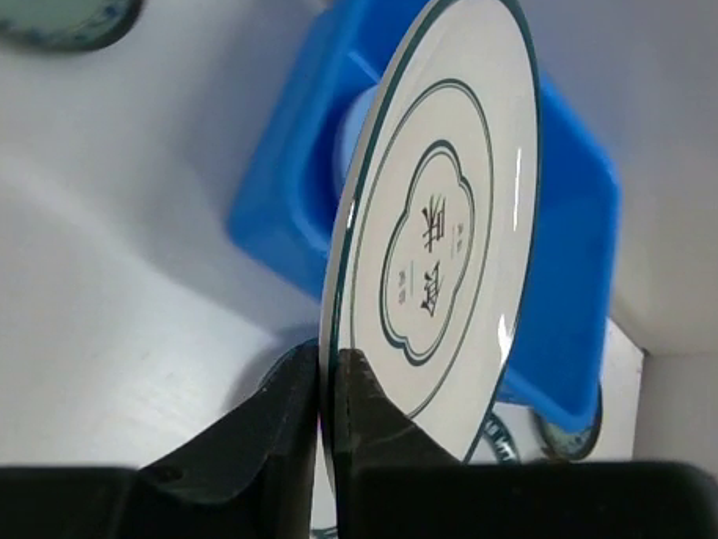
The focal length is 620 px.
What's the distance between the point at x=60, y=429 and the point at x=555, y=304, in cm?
About 47.5cm apart.
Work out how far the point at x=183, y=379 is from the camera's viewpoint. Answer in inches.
It's about 16.9in away.
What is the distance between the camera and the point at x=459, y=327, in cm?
Depth: 23.4cm.
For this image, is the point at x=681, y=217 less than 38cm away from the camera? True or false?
False
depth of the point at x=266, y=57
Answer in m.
About 0.530m from the camera.
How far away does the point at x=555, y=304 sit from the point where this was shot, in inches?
Looks like 25.1in.
